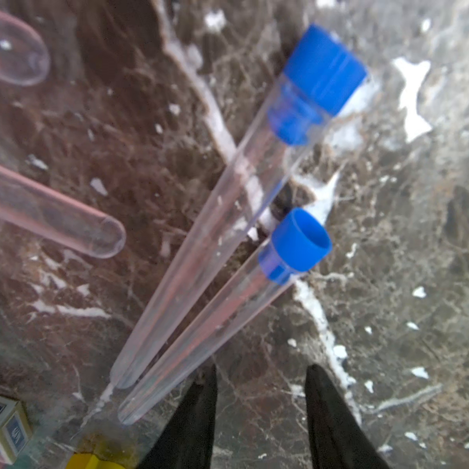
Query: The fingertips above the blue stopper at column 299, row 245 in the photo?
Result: No
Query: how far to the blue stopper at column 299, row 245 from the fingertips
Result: Around 51 mm
